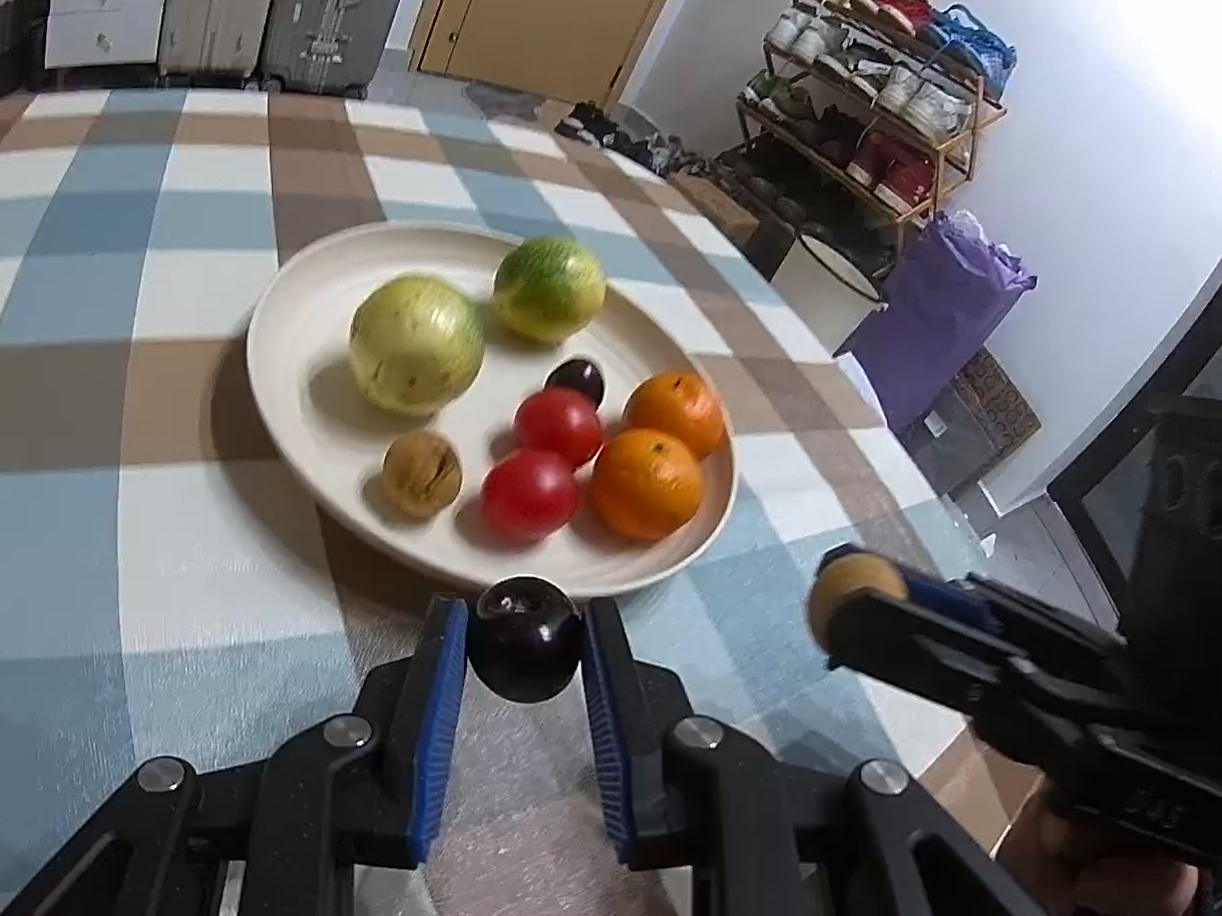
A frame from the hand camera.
the small brown fruit at x=420, y=473 - width (mm): 27
more distant of the shoe rack at x=871, y=107 / the small brown fruit at x=420, y=473: shoe rack
dist the purple bag at x=936, y=319 to the cream plate at x=301, y=327 (mm): 1392
distance the small brown fruit at x=420, y=473 to the dark plum at x=526, y=636 (mm): 80
